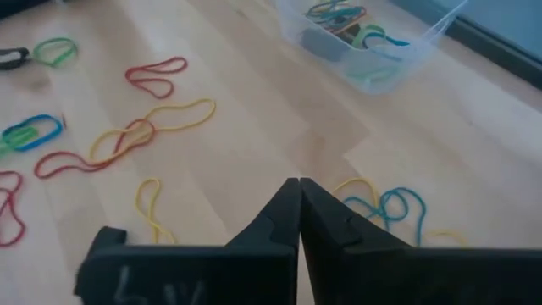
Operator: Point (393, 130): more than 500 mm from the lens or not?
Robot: No.
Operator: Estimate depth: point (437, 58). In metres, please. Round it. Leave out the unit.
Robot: 0.36
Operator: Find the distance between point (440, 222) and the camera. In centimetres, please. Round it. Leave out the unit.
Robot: 26
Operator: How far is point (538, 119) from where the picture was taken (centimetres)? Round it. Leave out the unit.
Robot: 30
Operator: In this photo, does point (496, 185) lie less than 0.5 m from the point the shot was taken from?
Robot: Yes.
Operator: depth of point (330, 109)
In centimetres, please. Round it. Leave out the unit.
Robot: 33
